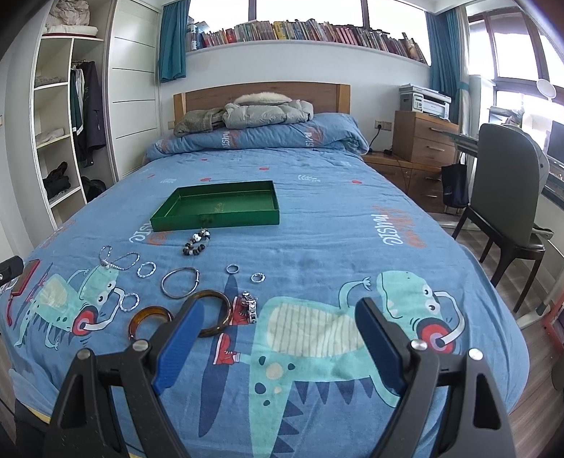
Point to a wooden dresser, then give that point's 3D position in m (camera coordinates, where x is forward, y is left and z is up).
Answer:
(422, 140), at (1.411, -1.123, 0.723)

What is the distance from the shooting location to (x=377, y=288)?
31.0 cm

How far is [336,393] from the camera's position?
18.5 centimetres

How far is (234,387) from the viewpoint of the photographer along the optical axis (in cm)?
19.2

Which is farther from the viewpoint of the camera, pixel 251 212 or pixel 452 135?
pixel 452 135

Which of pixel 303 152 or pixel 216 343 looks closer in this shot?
pixel 216 343

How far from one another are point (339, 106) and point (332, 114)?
0.23 meters

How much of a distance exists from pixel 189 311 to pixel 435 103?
2129 mm

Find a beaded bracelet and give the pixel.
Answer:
(197, 243)

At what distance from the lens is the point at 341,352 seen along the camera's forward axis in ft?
0.75

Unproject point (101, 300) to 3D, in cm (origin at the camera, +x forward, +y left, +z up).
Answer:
(28.1, 32.0, -12.3)

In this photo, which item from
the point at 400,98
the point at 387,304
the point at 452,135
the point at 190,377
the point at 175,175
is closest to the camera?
the point at 190,377

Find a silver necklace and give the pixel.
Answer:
(119, 261)

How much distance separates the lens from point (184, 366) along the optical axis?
206 mm

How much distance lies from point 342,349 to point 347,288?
0.10m

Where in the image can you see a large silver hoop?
(180,282)

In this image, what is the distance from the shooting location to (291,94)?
1.62 m

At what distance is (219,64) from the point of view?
1.53 meters

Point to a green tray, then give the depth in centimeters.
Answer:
(214, 218), 46.4 centimeters

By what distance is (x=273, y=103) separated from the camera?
1.42 m

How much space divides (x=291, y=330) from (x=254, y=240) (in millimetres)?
211

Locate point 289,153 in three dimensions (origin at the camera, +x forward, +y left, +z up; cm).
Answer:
(123.8, -4.1, 43.7)
